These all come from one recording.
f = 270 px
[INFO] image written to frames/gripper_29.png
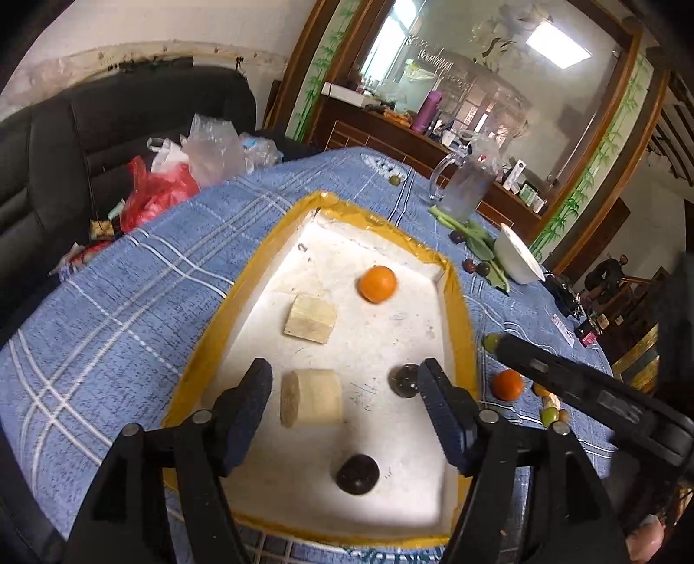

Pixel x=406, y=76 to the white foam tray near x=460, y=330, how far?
140.2 cm
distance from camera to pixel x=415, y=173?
65.3 cm
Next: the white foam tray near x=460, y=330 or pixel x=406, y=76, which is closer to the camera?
the white foam tray near x=460, y=330
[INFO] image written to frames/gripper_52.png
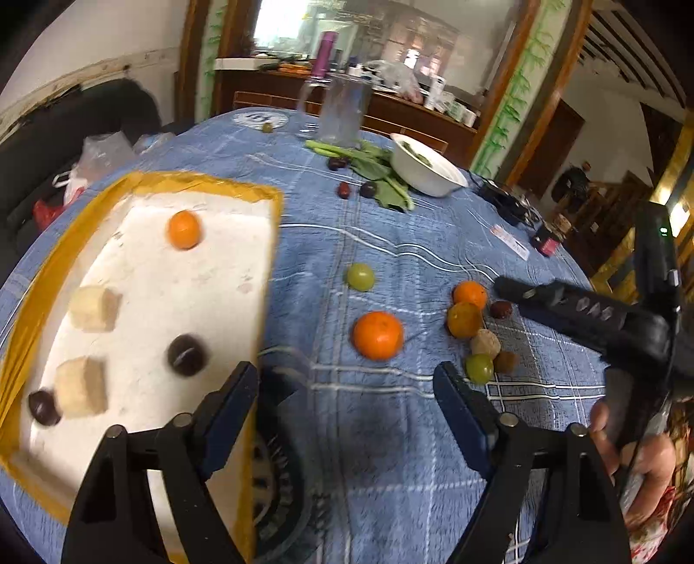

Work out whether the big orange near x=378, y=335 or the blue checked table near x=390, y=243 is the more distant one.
the blue checked table
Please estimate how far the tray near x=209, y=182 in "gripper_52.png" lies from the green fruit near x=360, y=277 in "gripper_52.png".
17.9 cm
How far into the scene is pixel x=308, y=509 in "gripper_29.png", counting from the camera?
11.8 cm
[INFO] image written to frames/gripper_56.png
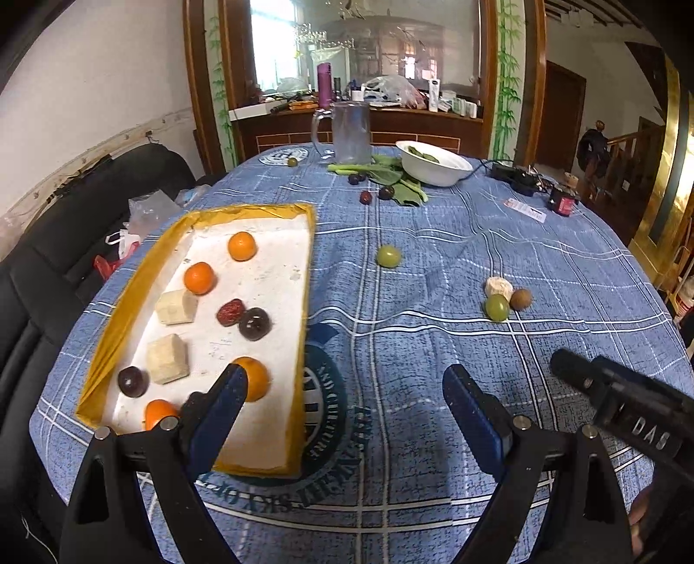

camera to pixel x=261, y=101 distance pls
104.9 cm
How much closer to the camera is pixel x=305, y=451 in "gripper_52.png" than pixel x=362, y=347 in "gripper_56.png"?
8.3 cm
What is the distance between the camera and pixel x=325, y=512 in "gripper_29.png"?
12.0 cm
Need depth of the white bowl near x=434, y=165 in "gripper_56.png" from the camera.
39.6 cm
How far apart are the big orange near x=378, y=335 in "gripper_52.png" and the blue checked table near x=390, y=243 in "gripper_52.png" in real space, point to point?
14.0 cm
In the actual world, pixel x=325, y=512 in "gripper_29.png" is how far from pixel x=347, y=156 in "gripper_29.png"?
60.3 cm
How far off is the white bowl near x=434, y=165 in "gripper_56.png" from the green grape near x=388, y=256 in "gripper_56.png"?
23.6 cm
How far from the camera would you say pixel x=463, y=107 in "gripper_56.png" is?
86.1 cm
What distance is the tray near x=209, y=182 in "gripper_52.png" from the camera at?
22.7 cm
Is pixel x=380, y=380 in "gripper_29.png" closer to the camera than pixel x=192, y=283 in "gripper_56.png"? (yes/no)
yes
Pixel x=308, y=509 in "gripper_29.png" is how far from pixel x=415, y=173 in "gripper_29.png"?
72.9 cm
